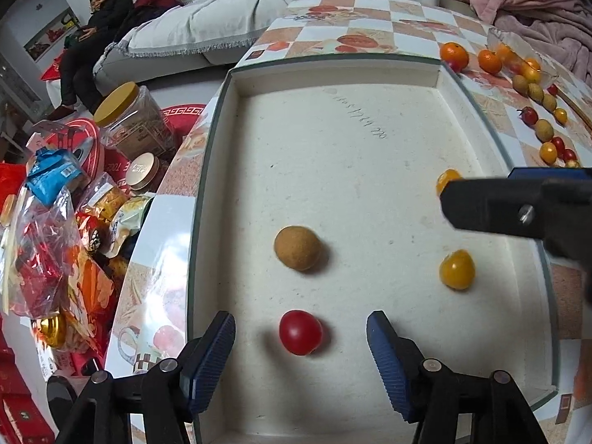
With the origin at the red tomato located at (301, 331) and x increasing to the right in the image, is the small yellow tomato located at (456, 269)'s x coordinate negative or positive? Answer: positive
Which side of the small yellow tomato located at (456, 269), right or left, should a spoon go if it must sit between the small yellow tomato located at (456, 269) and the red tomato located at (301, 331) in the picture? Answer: left
